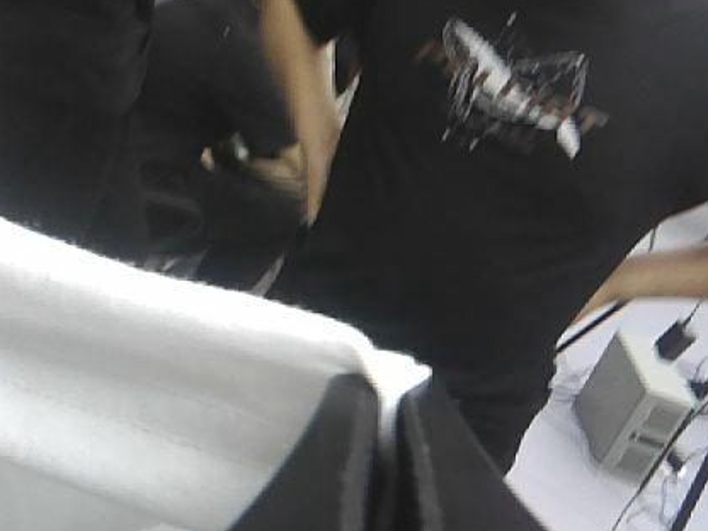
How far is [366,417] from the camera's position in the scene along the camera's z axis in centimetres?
10.4

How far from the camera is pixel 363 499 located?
0.088 metres

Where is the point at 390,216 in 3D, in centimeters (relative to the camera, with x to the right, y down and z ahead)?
(3.8, -5.0, 86.6)

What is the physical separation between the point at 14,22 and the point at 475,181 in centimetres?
61.6

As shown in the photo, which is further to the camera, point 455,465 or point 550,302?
point 550,302

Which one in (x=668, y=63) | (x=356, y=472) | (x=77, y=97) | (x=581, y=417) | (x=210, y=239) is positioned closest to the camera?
(x=356, y=472)

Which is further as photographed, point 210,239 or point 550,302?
point 210,239

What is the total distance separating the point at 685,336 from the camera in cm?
184.4

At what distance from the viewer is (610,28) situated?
2.360ft

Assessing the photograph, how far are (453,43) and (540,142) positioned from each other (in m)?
0.122

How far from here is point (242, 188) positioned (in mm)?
1905

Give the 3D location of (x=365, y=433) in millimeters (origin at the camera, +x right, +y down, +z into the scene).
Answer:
(1, 20, 100)

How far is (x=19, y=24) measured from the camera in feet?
3.375

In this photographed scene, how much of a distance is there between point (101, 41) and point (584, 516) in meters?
1.917

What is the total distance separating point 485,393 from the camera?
36.93 inches

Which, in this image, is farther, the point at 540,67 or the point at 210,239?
the point at 210,239

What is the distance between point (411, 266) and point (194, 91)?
1.101 meters

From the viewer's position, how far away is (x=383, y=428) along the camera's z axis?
0.343 ft

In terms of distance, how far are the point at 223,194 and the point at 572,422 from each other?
150.8cm

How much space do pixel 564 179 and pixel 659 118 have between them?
9.9 cm

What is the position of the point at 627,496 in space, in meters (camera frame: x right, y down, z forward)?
(0.811, 0.682, 2.539)

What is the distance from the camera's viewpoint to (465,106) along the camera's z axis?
777 millimetres

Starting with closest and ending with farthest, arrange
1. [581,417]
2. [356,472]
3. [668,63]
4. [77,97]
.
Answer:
[356,472], [668,63], [77,97], [581,417]
